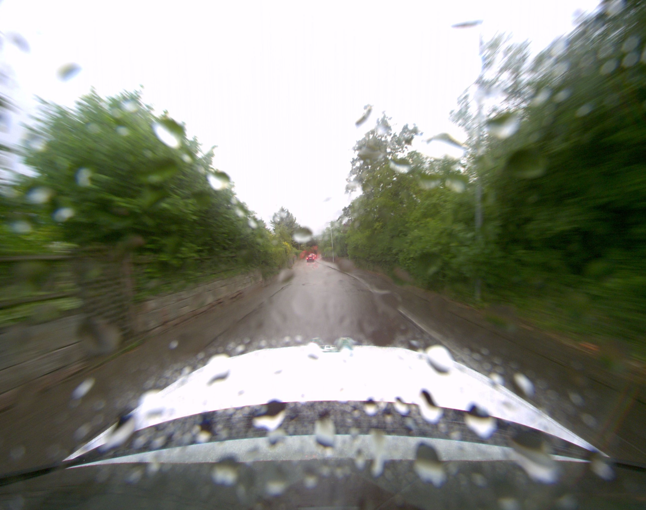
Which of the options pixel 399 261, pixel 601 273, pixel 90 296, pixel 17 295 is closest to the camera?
pixel 17 295

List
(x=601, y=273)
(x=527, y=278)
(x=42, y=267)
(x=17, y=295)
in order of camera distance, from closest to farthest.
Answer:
1. (x=17, y=295)
2. (x=42, y=267)
3. (x=601, y=273)
4. (x=527, y=278)

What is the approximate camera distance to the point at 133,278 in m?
4.30

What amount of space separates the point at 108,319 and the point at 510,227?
7173 millimetres

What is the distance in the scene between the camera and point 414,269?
8002 mm

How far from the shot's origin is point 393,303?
668 cm

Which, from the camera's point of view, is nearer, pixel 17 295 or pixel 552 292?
pixel 17 295

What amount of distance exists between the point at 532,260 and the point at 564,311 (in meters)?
0.97

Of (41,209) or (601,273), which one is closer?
(41,209)

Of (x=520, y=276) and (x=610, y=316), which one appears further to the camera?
(x=520, y=276)

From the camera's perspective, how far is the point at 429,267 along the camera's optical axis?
7.46 meters

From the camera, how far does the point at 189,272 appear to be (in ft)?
19.8

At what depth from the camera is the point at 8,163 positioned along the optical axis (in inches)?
106

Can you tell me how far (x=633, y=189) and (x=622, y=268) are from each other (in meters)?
1.48

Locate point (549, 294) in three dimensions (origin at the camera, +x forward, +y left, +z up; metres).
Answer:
(4.19, -3.84, -0.70)

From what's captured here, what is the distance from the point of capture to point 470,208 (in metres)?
5.83

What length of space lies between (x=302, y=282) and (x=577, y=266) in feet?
38.2

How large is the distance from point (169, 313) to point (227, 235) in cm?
496

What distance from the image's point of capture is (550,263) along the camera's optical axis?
453cm

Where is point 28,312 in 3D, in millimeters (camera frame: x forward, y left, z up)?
(2741, 3388, -657)

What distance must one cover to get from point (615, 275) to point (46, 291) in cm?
733

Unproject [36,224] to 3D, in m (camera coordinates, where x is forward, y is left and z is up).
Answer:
(2.96, 3.58, 0.35)

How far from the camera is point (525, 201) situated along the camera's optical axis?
13.7 feet
